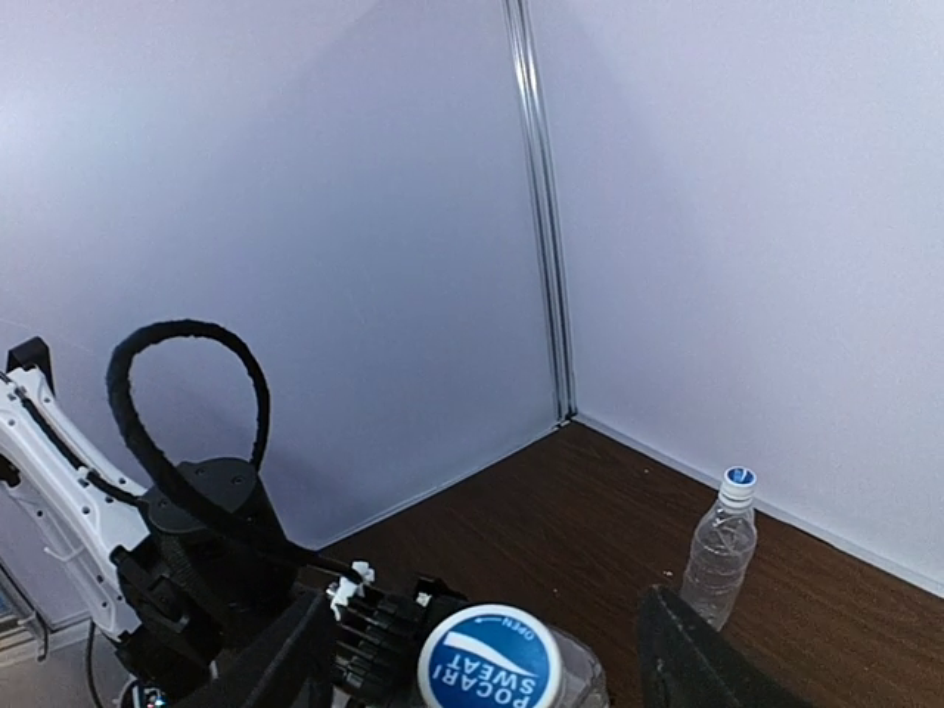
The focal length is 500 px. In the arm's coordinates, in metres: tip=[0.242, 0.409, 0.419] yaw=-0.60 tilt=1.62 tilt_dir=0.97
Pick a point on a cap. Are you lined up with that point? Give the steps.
Cap: pixel (490, 655)
Spot straight below the gripper: (489, 627)
Gap right in the picture ≈ 0.000 m
Gap up in the picture ≈ -0.005 m
Picture right, in the arm's axes = (cos(yaw), sin(yaw)) = (cos(-0.60), sin(-0.60)) = (0.825, -0.565)
Picture up, in the arm's axes = (-sin(yaw), cos(yaw)) = (0.565, 0.825)
Move = gap right * picture right + gap up * picture up = 0.000 * (0.825, -0.565) + (-0.005) * (0.565, 0.825) = (-0.003, -0.004) m
Target = tip + move = (0.242, 0.409) + (-0.003, -0.004) = (0.239, 0.405) m
Distance to move = sqrt((-0.003)^2 + (-0.004)^2) = 0.005 m
Lined up (within 0.02 m)? 0.005 < 0.02, so yes
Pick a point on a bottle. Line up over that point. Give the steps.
Bottle: pixel (726, 531)
Spot straight below the gripper: (489, 627)
Gap right in the picture ≈ 0.176 m
Gap up in the picture ≈ 0.237 m
Picture right, in the arm's axes = (cos(yaw), sin(yaw)) = (cos(-0.60), sin(-0.60)) = (0.825, -0.565)
Picture up, in the arm's axes = (-sin(yaw), cos(yaw)) = (0.565, 0.825)
Move = gap right * picture right + gap up * picture up = 0.176 * (0.825, -0.565) + 0.237 * (0.565, 0.825) = (0.279, 0.096) m
Target = tip + move = (0.242, 0.409) + (0.279, 0.096) = (0.521, 0.505) m
Distance to move = sqrt(0.279^2 + 0.096^2) = 0.295 m
Lined up before moving (within 0.02 m)? 0.295 >= 0.02, so no
